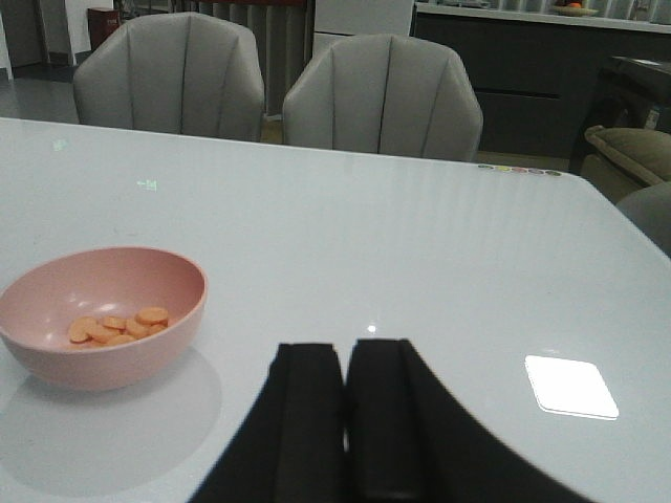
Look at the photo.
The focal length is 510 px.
<question>distance from camera to point (101, 314)? (in cm) Tell me briefly.</question>
<answer>The camera is 40.5 cm from point (101, 314).</answer>
<question>Please determine how far apart the ham at (122, 327) and point (101, 314) are. (in cm) Tell me briefly.</question>
<answer>I'd say 2.6 cm.</answer>
<question>Would the pink bowl at (115, 367) be farther from the viewpoint than the ham at (122, 327)?</question>
<answer>No</answer>
<question>Assess if point (607, 292) is at a larger distance from the camera than point (515, 386).</question>
<answer>Yes</answer>
<question>Quick one: depth of point (464, 254)? (in cm) Tell me briefly.</question>
<answer>Maybe 58.2 cm.</answer>
<question>Which sits in front relative to the camera, point (386, 108) or point (622, 451)? Tell me briefly.</question>
<answer>Point (622, 451) sits closer.</answer>
<question>What's the camera's distance to point (326, 64)? (in cm) Tell me briefly.</question>
<answer>126.3 cm or so.</answer>
